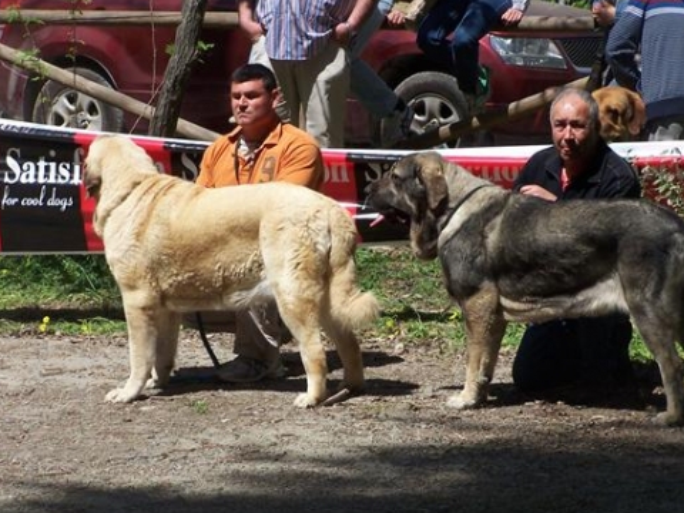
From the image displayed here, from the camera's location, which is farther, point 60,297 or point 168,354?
point 60,297

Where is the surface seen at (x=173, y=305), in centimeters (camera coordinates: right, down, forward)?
(-88, 26, 805)

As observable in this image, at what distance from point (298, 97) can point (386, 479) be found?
14.9 ft

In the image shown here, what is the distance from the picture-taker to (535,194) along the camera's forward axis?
7.80 m

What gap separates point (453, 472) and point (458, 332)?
3.03 metres

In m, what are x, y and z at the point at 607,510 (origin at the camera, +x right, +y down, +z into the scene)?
(1.02, 0.98, 5.94)

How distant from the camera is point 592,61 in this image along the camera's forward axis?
14076 millimetres

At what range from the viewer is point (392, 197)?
7848mm

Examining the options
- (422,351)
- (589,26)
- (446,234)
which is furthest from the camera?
(589,26)

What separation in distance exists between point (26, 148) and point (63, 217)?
0.52m

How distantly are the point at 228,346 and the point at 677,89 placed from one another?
3.25 metres

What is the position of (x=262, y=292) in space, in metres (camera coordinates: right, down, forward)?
(-0.40, 0.18, 7.86)

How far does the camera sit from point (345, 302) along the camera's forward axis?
774 cm

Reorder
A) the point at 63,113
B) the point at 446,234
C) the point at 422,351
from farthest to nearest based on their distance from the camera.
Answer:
the point at 63,113
the point at 422,351
the point at 446,234

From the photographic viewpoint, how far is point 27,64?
11300 millimetres

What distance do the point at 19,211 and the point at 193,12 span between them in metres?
1.87

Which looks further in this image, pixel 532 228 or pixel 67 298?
pixel 67 298

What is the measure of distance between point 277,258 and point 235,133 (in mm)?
1157

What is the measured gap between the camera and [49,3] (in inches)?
553

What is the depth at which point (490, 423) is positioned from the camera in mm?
7490

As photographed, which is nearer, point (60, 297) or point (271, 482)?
point (271, 482)

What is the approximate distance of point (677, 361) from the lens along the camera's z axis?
7.17 meters

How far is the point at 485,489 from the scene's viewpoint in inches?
248
